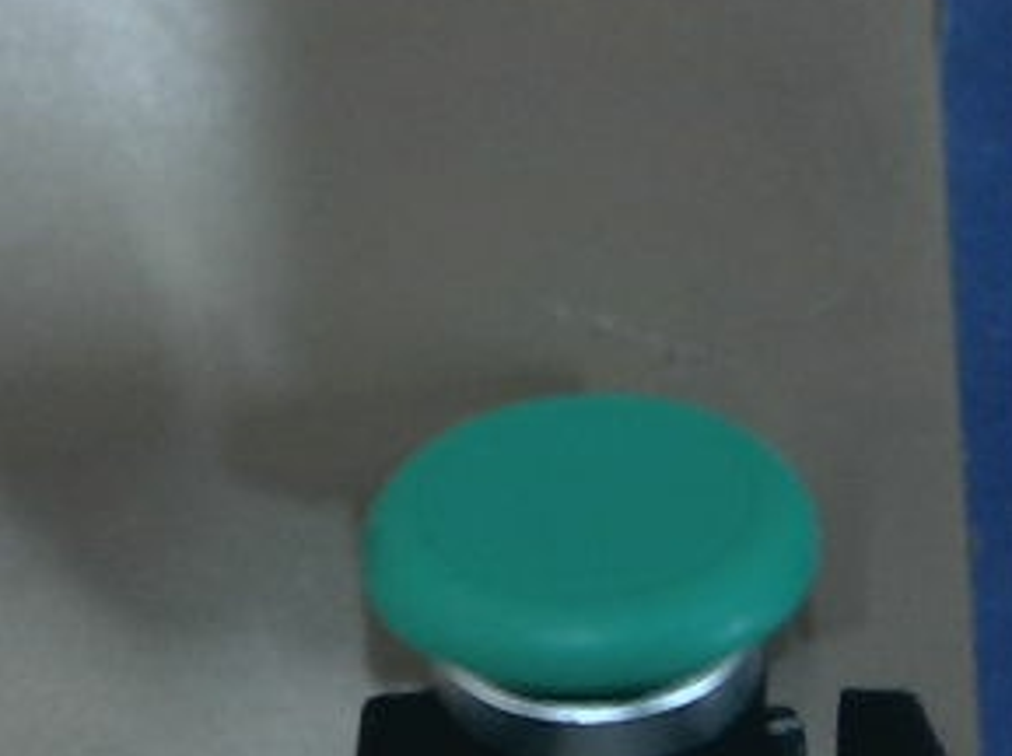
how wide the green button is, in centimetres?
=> about 4 cm
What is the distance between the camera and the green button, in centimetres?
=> about 14 cm
